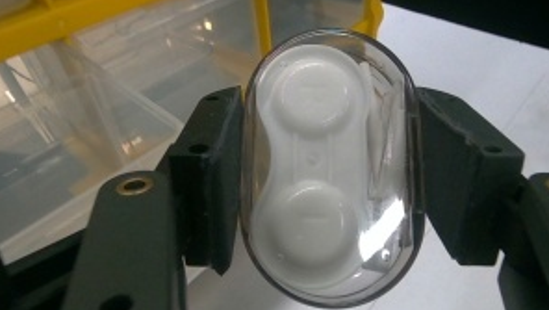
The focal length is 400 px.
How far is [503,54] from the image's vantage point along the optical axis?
52.1 cm

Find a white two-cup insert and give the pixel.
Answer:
(329, 171)

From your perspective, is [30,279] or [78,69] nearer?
[30,279]

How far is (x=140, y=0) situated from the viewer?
0.639 ft

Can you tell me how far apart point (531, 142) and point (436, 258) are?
0.19 meters

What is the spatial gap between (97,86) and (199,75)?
0.221 ft

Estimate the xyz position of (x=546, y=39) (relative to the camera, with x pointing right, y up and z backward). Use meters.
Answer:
(0.556, 0.236, -0.784)

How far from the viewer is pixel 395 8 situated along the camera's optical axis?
0.64 metres

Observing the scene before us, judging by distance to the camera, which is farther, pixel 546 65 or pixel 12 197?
pixel 546 65

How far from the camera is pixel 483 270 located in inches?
11.73

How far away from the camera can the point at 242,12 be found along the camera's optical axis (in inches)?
9.91

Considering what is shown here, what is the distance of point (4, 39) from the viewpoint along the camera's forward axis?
0.16m

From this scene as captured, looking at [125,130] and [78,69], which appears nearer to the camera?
[78,69]

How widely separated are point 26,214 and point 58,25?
0.10 metres

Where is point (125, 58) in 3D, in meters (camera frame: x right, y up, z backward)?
(-0.074, 0.048, -0.206)

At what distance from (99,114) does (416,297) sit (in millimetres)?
242

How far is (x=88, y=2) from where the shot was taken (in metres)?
0.18

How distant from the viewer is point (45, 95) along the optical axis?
198 mm
